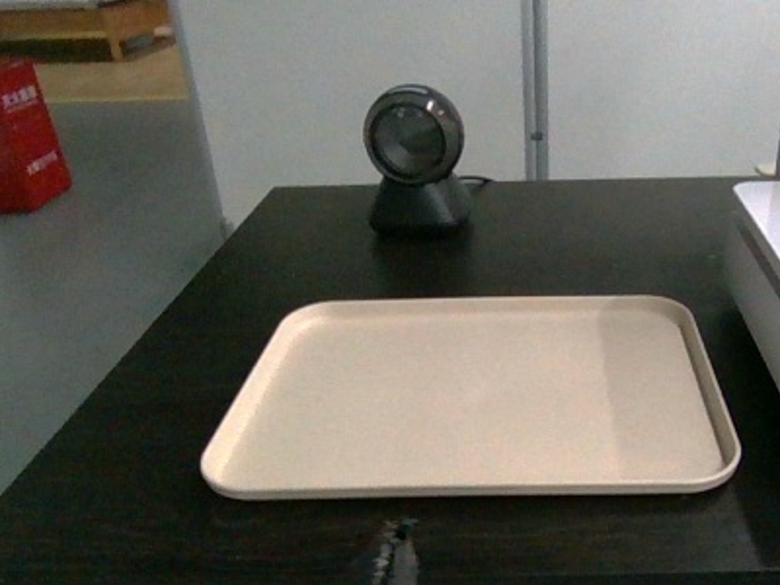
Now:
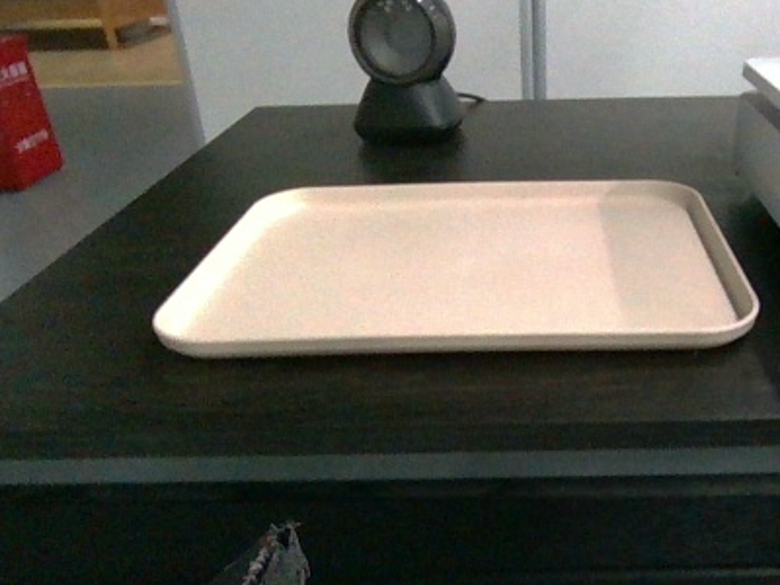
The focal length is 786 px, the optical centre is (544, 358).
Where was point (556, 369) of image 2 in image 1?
[560, 513]
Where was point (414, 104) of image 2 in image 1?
[426, 202]
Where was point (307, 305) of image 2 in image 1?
[335, 438]
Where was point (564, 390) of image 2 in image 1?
[567, 538]
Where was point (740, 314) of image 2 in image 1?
[724, 459]
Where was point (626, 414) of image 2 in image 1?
[621, 565]
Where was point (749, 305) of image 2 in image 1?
[732, 450]
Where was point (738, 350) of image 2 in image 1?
[722, 492]
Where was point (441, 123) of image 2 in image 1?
[452, 220]
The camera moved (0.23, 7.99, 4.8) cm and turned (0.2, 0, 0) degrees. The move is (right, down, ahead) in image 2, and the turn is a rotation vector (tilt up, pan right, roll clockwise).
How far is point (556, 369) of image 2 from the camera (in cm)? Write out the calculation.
In image 1: (560, 513)
Lens distortion: small
With the camera's turn undone = (560, 513) rotated by (-0.2, 0, 0) degrees = (560, 516)
Parallax in y = 516 - 369 = 147 px
Pixels from centre = 516 - 358 = 158 px
Depth = (focal length * move down - pixels from centre * move ahead) / parallax = (786 * 7.99 - 158 * 4.8) / 147 = (6280.14 - 758.4) / 147 = 5521.74 / 147 = 37.6 cm
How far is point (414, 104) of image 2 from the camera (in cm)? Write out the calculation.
In image 1: (426, 202)
Lens distortion: small
With the camera's turn undone = (426, 202) rotated by (-0.2, 0, 0) degrees = (426, 205)
Parallax in y = 205 - 104 = 101 px
Pixels from centre = 205 - 358 = -153 px
Depth = (focal length * move down - pixels from centre * move ahead) / parallax = (786 * 7.99 - (-153) * 4.8) / 101 = (6280.14 - (-734.4)) / 101 = 7014.54 / 101 = 69.5 cm
